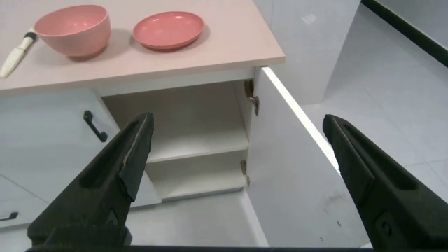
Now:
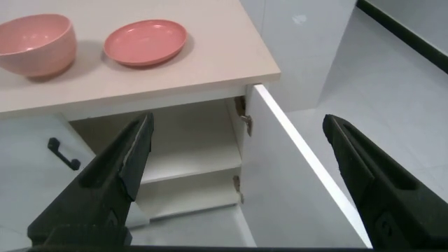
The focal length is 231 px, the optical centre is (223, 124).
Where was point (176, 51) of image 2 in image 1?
[194, 38]
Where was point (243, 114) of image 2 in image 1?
[251, 96]
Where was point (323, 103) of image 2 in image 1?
[328, 99]
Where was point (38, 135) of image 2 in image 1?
[74, 107]
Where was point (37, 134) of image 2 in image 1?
[75, 107]
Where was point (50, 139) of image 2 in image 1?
[85, 112]
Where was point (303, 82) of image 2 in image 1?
[309, 77]
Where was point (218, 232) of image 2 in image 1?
[225, 214]
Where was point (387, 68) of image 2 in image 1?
[392, 65]
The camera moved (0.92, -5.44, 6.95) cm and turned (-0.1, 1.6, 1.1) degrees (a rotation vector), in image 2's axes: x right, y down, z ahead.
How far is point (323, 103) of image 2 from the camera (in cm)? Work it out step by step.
Same point in image 1: (328, 99)
Lens distortion: small
Corrected for the turn = (328, 99) rotated by (0.1, -1.6, -1.1) degrees = (320, 97)
Disparity in y = 97 - 103 = -6 px, too small to triangulate
Depth by eye ≈ 155.6 cm
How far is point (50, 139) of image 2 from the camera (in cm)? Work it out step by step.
Same point in image 1: (85, 112)
Lens distortion: small
Corrected for the turn = (85, 112) rotated by (0.1, -1.6, -1.1) degrees = (76, 114)
Disparity in x = 76 - 50 = 26 px
Pixels from centre = 76 - 223 = -147 px
Depth = (focal length × move right - pixels from centre × move ahead) / disparity = (231 × 0.92 - (-147) × 6.95) / 26 = (212.52 - (-1021.65)) / 26 = 1234.17 / 26 = 47.5 cm
